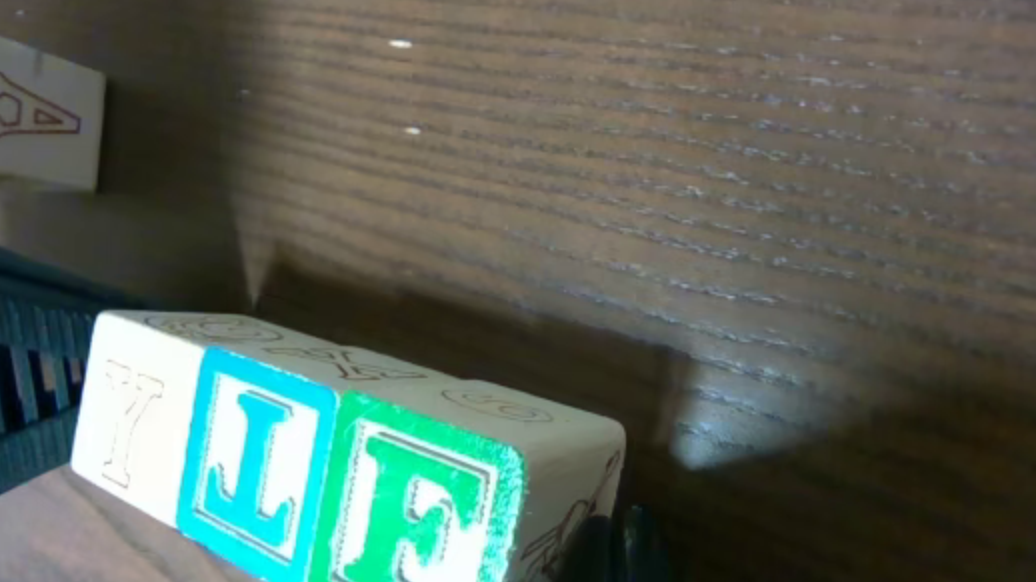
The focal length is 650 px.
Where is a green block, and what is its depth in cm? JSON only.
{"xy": [425, 483], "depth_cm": 7.9}
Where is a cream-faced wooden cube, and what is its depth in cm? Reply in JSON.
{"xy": [33, 95], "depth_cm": 14.9}
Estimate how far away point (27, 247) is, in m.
0.178
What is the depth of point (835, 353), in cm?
8.7
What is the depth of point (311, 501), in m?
0.087
